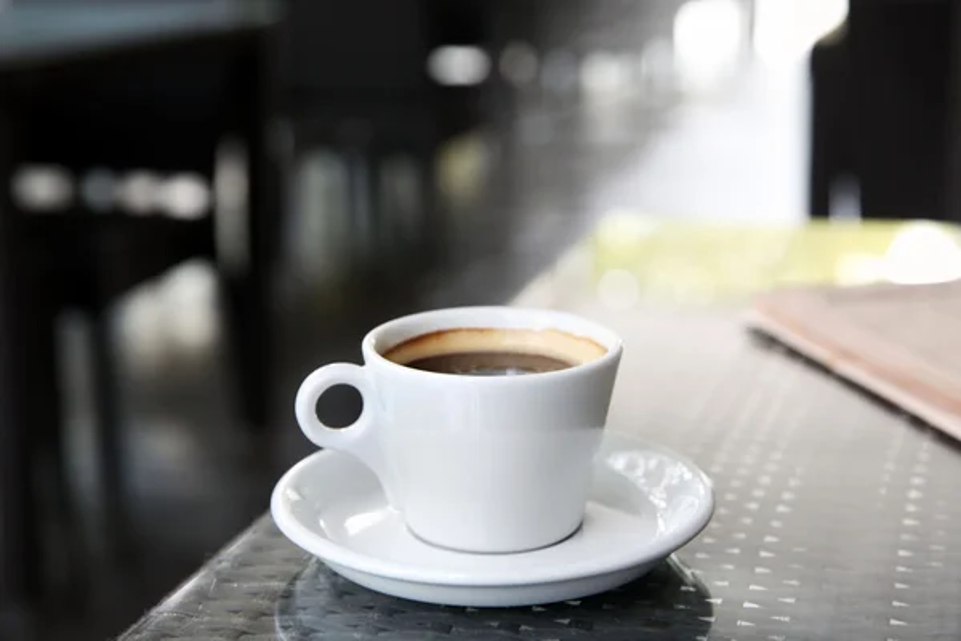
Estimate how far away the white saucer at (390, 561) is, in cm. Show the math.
Opposite edges: (275, 525), (713, 497)
Physical span ~ 13.8 cm
Apparent span = sqrt((713 - 275)**2 + (525 - 497)**2) = 439 px
Focal length ~ 2450 px
Depth = focal length * physical span / apparent span = 2450 * 13.8 / 439 = 77.0 cm
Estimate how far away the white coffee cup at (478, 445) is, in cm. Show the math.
Opposite edges: (295, 412), (608, 412)
Physical span ~ 9.6 cm
Apparent span = 608 - 295 = 313 px
Depth = focal length * physical span / apparent span = 2450 * 9.6 / 313 = 75.1 cm
